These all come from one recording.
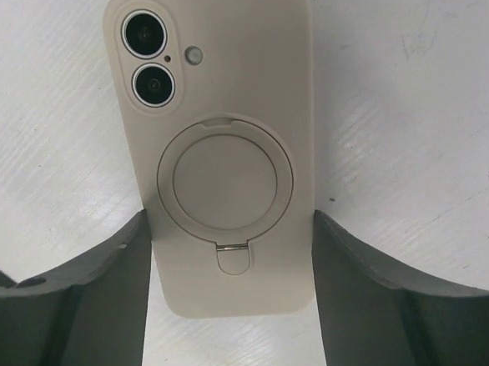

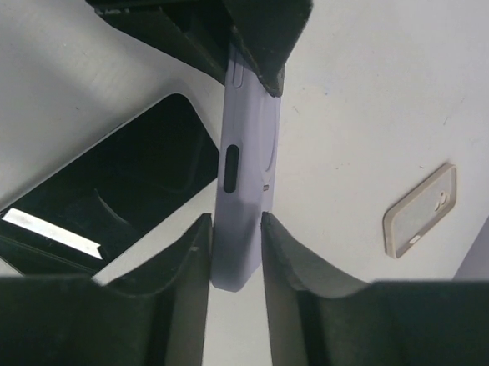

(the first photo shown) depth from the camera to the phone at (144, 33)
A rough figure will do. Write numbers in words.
four inches
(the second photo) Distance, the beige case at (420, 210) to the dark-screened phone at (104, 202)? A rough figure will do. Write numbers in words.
sixteen inches
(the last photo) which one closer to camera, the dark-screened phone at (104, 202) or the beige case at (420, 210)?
the dark-screened phone
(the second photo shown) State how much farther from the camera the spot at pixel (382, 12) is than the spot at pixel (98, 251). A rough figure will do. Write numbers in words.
four inches
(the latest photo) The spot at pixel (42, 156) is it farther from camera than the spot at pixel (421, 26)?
no
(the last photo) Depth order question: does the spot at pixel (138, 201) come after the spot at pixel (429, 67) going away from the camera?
no
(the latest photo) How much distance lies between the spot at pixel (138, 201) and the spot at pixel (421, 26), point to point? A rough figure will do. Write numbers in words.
thirteen inches
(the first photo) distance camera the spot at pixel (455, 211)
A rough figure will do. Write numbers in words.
six inches
